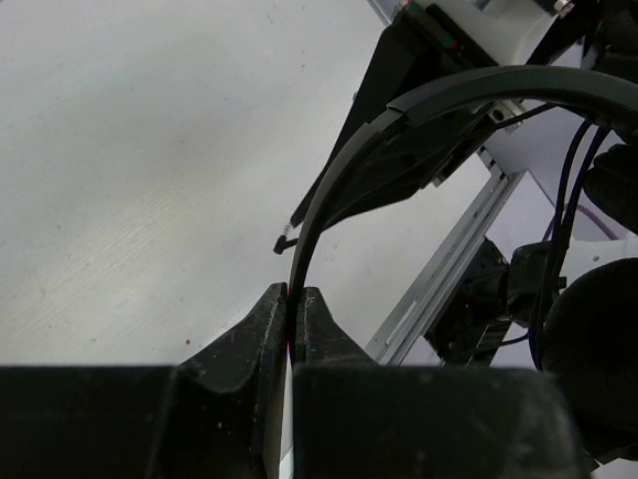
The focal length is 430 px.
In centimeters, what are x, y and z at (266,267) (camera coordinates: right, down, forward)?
(-5.5, 3.0, 45.2)

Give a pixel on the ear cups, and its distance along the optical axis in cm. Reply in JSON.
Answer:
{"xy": [617, 354], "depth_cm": 15.7}

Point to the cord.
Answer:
(563, 185)

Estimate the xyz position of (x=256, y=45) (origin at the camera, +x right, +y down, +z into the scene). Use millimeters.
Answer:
(-76, -233, 522)

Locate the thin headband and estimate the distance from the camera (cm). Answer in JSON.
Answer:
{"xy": [342, 172], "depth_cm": 11.4}

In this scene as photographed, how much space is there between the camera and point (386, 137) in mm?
110

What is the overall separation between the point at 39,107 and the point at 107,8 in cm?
13.5

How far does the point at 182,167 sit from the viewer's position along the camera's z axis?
17.02 inches

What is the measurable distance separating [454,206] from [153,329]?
0.45m

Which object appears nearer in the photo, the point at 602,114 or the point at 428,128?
the point at 602,114

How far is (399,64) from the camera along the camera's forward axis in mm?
200

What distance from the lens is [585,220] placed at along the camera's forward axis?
2.451 ft

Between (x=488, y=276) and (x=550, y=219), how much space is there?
0.28 m

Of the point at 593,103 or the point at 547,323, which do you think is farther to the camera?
the point at 547,323

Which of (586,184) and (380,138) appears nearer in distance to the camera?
(380,138)

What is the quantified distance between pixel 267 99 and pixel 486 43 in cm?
35.9

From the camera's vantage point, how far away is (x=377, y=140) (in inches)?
4.33

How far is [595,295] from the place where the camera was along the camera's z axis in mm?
166

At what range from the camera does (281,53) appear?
21.25 inches

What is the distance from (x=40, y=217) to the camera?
0.35m
